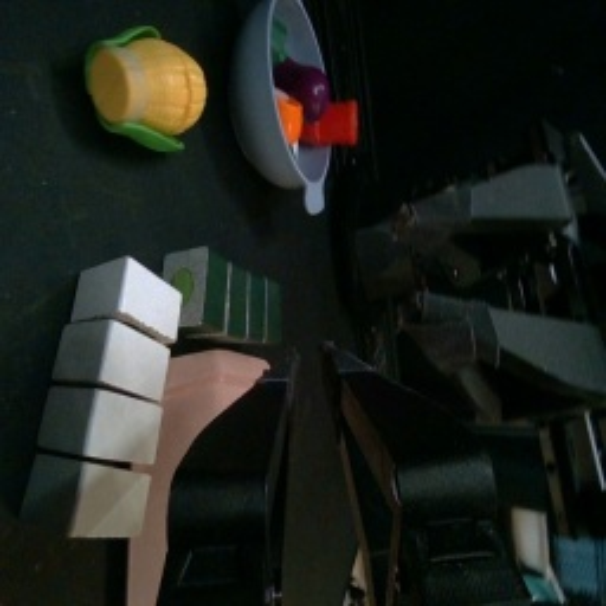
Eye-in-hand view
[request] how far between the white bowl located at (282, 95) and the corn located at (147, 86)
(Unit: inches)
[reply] About 4.6 in.
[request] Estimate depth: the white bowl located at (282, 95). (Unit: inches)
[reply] About 10.6 in.
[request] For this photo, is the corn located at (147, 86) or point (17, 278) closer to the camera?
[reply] Point (17, 278).
